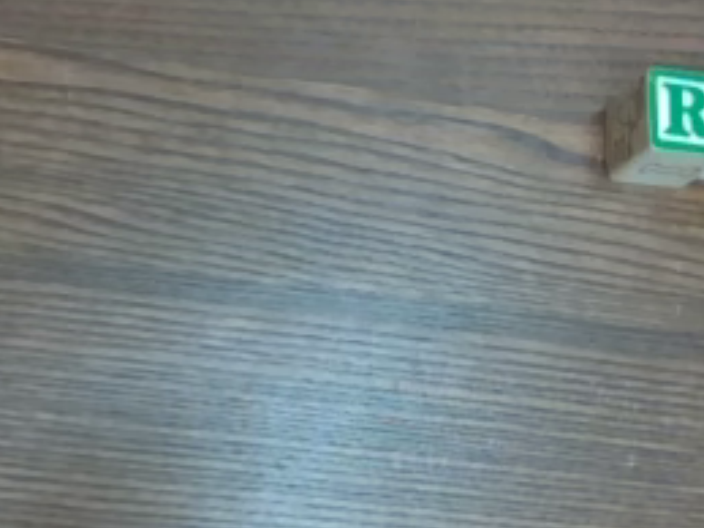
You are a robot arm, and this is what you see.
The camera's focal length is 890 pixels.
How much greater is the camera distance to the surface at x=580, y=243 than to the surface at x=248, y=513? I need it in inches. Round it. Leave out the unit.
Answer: 2
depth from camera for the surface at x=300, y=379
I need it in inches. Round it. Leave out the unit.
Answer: 11
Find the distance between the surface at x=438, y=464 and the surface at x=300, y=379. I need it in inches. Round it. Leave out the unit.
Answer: 2
